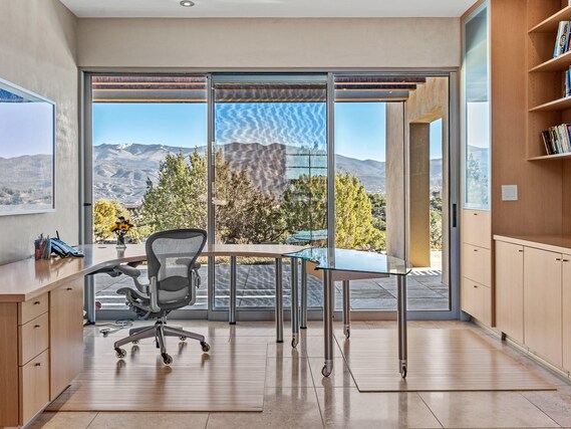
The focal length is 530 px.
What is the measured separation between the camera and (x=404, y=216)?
21.9 feet

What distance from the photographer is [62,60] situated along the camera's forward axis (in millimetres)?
4723

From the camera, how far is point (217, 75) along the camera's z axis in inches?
207

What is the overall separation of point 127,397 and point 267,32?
359 centimetres

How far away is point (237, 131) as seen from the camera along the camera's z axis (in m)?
5.33

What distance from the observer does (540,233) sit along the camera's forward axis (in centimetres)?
457

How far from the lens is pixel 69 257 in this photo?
12.7 ft

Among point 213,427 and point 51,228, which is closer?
point 213,427

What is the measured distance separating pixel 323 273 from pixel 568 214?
231 cm

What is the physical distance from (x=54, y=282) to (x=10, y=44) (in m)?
1.92

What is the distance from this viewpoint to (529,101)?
14.9ft

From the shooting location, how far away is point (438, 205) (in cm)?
569

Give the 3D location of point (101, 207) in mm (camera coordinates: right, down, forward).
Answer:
(-1868, -71, 5301)

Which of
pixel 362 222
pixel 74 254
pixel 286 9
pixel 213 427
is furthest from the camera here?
pixel 362 222

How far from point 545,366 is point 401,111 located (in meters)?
3.70

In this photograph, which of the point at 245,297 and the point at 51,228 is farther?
the point at 245,297

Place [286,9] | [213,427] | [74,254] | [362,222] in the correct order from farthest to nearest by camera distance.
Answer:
[362,222], [286,9], [74,254], [213,427]

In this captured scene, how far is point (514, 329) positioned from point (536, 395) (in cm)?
95

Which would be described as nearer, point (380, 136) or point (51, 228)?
point (51, 228)

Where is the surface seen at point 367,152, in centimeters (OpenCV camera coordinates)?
(100, -76, 643)

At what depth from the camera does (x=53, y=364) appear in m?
2.96

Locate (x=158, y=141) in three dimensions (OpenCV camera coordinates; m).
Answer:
(-1.29, -0.74, 5.30)

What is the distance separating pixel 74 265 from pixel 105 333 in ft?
4.75
